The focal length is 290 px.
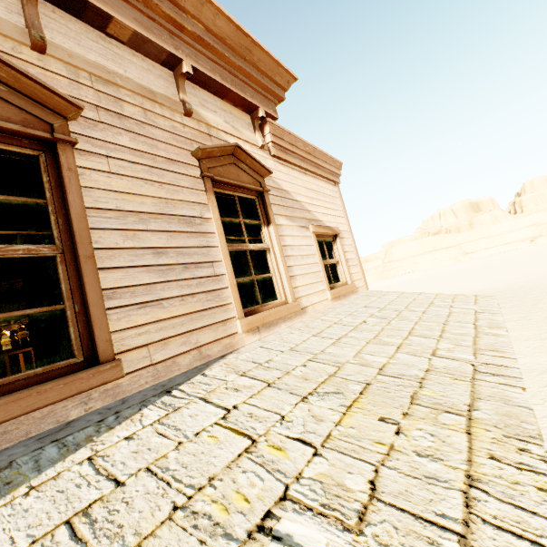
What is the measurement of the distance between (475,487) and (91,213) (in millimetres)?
2825

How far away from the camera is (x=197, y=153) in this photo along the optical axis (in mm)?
3241

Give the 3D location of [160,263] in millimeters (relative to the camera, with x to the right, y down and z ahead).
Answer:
(-1020, -93, 2615)

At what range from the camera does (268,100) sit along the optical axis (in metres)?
4.65

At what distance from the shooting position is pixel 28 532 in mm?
1099

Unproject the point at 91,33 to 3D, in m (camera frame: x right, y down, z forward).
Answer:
(-1.67, -2.21, 2.63)

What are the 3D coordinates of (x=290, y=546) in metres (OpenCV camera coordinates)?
(0.06, 0.93, 1.01)

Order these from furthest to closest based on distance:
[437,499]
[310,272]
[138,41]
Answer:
[310,272] → [138,41] → [437,499]

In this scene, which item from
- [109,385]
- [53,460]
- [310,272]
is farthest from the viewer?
[310,272]

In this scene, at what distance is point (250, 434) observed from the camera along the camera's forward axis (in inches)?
64.1

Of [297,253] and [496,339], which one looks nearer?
[496,339]

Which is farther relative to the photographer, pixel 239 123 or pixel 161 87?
pixel 239 123

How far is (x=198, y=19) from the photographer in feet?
10.8

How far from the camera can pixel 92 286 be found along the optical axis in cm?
211

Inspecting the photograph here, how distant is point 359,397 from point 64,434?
71.4 inches

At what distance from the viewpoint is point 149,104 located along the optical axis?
117 inches

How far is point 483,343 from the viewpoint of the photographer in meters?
2.95

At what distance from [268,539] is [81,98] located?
3188 millimetres

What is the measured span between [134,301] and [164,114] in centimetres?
208

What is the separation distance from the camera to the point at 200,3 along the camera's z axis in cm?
326

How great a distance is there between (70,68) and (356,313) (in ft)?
14.1

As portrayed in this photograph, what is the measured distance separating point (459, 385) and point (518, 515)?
3.67 feet

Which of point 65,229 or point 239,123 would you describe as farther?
point 239,123
